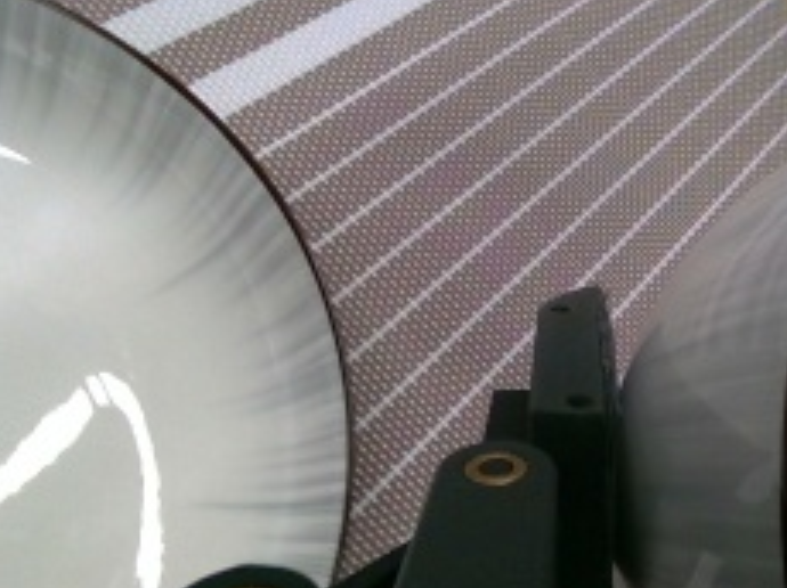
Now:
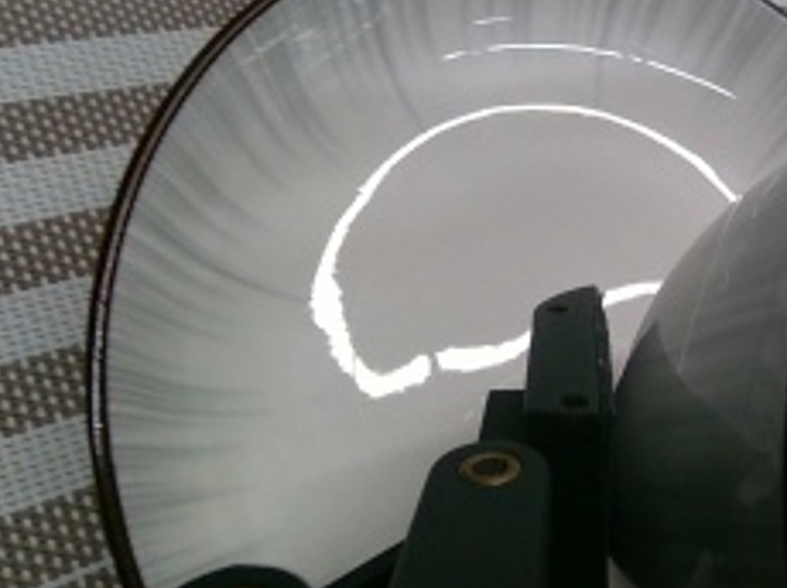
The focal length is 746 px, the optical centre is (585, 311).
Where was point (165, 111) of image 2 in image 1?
out of view
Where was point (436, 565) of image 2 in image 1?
on the gripper
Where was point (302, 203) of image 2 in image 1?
out of view
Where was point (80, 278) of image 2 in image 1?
out of view
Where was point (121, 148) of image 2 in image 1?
out of view
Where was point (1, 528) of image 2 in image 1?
out of view
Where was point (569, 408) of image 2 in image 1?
on the gripper
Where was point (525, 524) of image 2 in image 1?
on the gripper
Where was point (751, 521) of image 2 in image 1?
on the gripper
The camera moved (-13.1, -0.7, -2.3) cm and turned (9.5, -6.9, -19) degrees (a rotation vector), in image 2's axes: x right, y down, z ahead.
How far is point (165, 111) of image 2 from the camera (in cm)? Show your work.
In image 1: out of view, so can't triangulate
Depth ≈ 10.8 cm
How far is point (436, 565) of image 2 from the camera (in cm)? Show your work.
In image 1: it moves with the camera, so can't triangulate
Depth ≈ 6.0 cm
